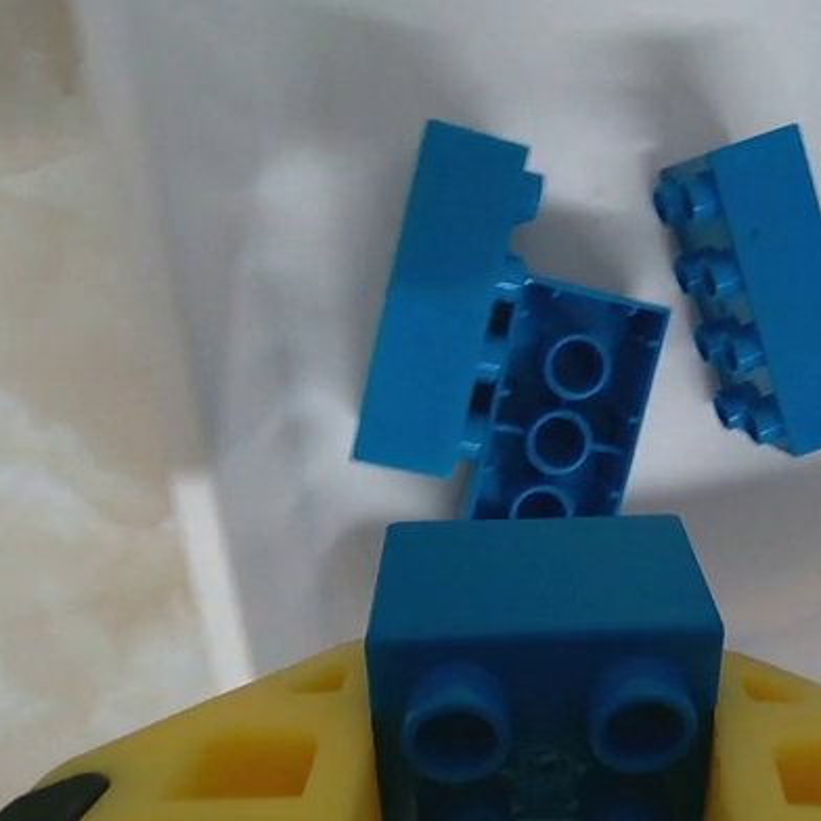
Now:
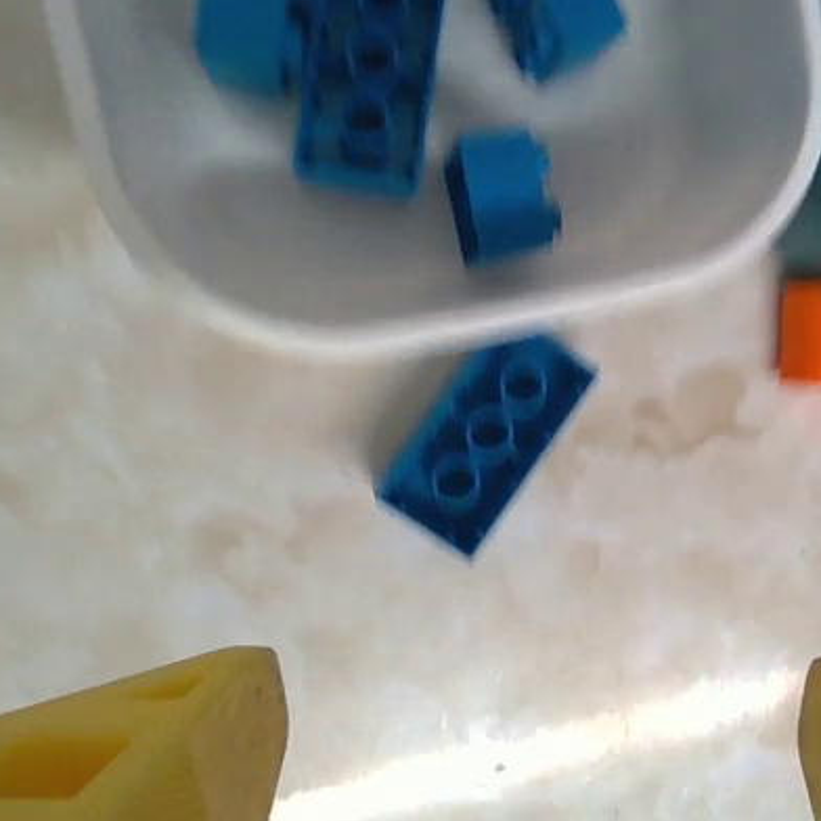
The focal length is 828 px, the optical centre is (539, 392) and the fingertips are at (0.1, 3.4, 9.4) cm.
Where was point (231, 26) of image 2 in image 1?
[397, 434]
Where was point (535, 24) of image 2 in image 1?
[758, 402]
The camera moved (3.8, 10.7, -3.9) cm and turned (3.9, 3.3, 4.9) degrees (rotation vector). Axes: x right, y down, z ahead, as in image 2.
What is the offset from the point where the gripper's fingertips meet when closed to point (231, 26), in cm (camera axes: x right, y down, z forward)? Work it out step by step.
Match in image 1: (397, 434)
Lens distortion: small
With the camera's turn undone = (397, 434) rotated by (-3.9, -3.3, -4.9) degrees = (353, 506)
Parallax in y = 506 - 26 = 480 px
Pixels from centre = 506 - 392 = 114 px
Depth = (focal length * move down - pixels from centre * move ahead) / parallax = (828 * 10.7 - 114 * (-3.9)) / 480 = (8859.6 - (-444.6)) / 480 = 9304.2 / 480 = 19.4 cm
Right of the camera ~ -7.3 cm
Down from the camera ~ -8.7 cm
From the fingertips = (right, down, depth) - fingertips = (-7.3, -8.7, 19.4) - (0.1, 3.4, 9.4) = (-7.4, -12.1, 10.0) cm
Between the fingers? no
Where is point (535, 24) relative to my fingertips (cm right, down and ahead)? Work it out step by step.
Match in image 1: (758, 402)
Lens distortion: small
With the camera's turn undone = (758, 402) rotated by (-3.9, -3.3, -4.9) degrees = (711, 441)
Parallax in y = 441 - 24 = 417 px
Pixels from centre = 441 - 392 = 49 px
Depth = (focal length * move down - pixels from centre * move ahead) / parallax = (828 * 10.7 - 49 * (-3.9)) / 417 = (8859.6 - (-191.1)) / 417 = 9050.7 / 417 = 21.7 cm
Right of the camera = (x - centre x) * depth / focal length = (535 - 539) * 21.7 / 828 = -0.1 cm
Down from the camera = (y - centre y) * depth / focal length = (24 - 392) * 21.7 / 828 = -9.6 cm
From the fingertips = (right, down, depth) - fingertips = (-0.1, -9.6, 21.7) - (0.1, 3.4, 9.4) = (-0.2, -13.0, 12.3) cm
Between the fingers? no
